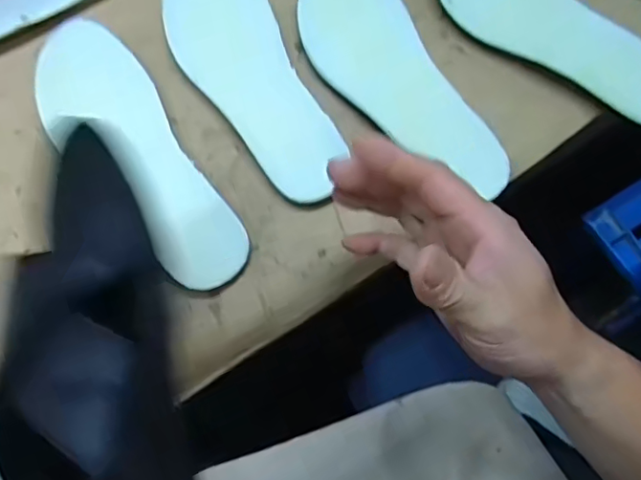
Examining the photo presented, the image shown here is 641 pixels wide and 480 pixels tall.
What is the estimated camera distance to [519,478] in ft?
1.562

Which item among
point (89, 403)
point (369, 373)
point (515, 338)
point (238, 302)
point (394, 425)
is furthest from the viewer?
point (369, 373)

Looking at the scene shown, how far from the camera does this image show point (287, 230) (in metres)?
0.421

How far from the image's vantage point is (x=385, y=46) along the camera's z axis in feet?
1.460

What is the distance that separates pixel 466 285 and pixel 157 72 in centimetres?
33.3

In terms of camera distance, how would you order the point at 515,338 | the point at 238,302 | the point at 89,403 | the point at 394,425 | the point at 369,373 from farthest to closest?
the point at 369,373
the point at 394,425
the point at 238,302
the point at 515,338
the point at 89,403

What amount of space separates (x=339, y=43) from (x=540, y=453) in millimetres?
388

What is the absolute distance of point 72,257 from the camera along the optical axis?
0.809 ft

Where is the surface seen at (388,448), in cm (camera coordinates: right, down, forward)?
(6.2, 18.8, 51.0)

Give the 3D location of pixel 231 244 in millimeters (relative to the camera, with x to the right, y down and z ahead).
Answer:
(-64, 3, 405)

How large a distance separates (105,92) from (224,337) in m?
0.214

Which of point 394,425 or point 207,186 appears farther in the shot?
point 394,425

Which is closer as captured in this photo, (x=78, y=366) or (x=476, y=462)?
(x=78, y=366)

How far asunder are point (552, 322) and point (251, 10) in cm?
33.2

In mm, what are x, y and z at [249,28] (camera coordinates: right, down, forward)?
(-56, -167, 448)

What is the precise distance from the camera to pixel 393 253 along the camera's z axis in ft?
1.171

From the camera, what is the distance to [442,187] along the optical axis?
29.1 cm

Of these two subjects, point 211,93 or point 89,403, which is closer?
point 89,403

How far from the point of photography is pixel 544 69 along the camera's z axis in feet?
1.438

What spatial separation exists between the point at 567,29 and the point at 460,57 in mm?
82

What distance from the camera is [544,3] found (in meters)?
0.440

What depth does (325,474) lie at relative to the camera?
513 millimetres

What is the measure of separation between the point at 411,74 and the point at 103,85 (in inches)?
9.47
